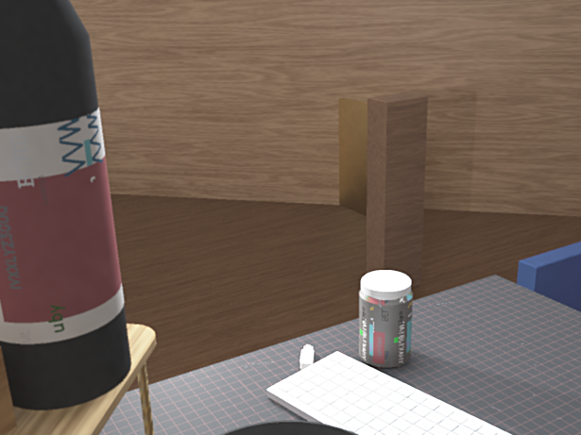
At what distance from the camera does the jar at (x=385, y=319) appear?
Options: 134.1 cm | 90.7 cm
90.7 cm
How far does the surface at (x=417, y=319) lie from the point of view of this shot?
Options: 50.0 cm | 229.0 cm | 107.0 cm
107.0 cm
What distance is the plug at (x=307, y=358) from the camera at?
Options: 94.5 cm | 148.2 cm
94.5 cm
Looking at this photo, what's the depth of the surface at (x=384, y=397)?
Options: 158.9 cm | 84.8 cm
84.8 cm
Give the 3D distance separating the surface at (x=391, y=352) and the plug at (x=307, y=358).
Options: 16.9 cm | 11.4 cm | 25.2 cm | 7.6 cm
11.4 cm
